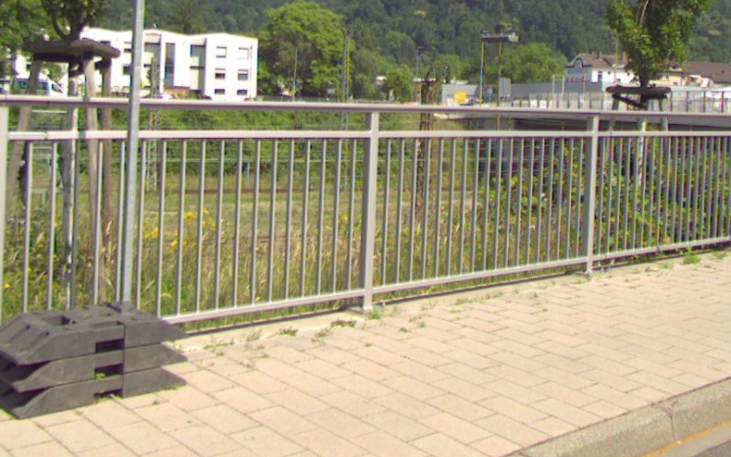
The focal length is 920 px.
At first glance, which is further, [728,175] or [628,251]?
[728,175]

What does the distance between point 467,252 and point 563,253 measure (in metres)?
1.32

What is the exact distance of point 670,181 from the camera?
9369 millimetres

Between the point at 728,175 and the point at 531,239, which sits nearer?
the point at 531,239

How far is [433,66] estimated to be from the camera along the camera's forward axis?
3940 centimetres

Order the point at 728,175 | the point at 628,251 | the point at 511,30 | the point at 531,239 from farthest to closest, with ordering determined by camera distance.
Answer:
the point at 511,30, the point at 728,175, the point at 531,239, the point at 628,251

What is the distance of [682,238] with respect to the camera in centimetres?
930

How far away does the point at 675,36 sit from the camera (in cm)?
1052

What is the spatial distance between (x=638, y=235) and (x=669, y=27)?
134 inches

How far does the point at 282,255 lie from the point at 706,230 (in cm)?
425

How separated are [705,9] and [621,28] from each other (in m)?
1.01

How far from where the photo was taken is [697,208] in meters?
9.81

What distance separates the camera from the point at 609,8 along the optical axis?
10.7 metres

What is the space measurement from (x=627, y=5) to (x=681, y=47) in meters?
0.75

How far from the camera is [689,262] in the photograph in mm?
8304

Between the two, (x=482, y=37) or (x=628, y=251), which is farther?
(x=482, y=37)

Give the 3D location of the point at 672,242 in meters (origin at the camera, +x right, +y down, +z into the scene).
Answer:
(3.20, 0.12, 9.97)

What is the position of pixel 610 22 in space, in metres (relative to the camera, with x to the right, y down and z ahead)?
(2.82, -2.30, 10.60)

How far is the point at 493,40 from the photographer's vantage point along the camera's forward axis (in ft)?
112

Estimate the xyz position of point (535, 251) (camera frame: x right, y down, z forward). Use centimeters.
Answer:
(151, 17, 840)

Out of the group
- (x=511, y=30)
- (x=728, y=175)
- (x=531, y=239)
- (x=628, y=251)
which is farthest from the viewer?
(x=511, y=30)

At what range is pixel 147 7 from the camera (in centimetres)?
416

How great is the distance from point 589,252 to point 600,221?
0.34m
